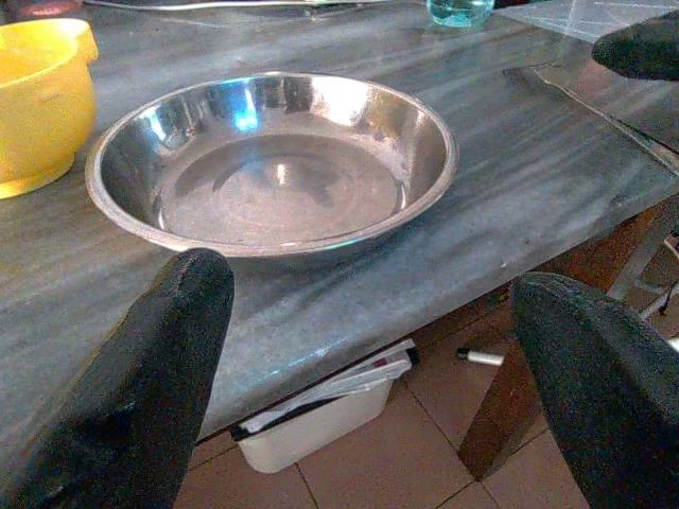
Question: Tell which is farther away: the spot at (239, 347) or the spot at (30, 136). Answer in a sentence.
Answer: Between the spot at (30, 136) and the spot at (239, 347), the one that lies farther from the camera is the spot at (30, 136).

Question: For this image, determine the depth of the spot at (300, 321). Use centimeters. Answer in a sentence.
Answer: In camera coordinates, the spot at (300, 321) has a depth of 15.9 cm.

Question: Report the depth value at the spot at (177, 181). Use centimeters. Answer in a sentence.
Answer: The spot at (177, 181) has a depth from the camera of 21.4 cm.

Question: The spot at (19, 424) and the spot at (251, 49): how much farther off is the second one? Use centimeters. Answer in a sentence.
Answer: The depth of the spot at (251, 49) exceeds that of the spot at (19, 424) by 25.1 cm.

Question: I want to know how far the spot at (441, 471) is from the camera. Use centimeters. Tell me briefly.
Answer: The spot at (441, 471) sits 77.8 cm from the camera.

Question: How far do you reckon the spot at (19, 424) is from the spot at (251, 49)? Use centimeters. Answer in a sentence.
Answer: Between the spot at (19, 424) and the spot at (251, 49), the distance is 34.5 cm.

